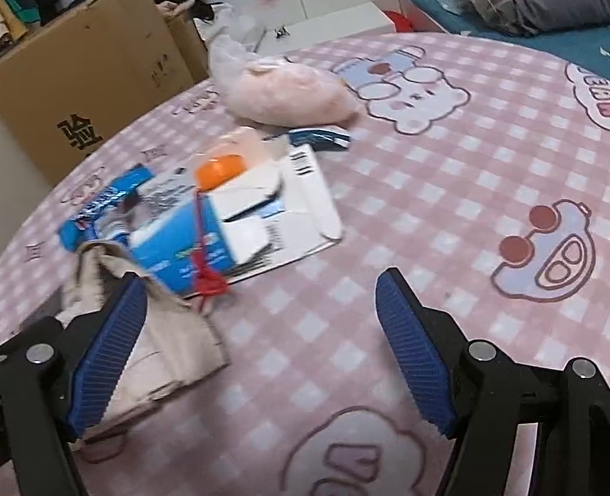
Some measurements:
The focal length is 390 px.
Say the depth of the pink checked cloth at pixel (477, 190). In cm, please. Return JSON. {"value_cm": 19.0}
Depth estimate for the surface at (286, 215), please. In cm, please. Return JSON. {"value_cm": 19.7}
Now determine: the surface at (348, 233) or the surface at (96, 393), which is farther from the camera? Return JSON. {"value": "surface at (348, 233)"}
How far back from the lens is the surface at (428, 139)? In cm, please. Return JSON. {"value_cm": 22.4}
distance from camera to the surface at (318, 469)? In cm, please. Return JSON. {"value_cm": 13.0}
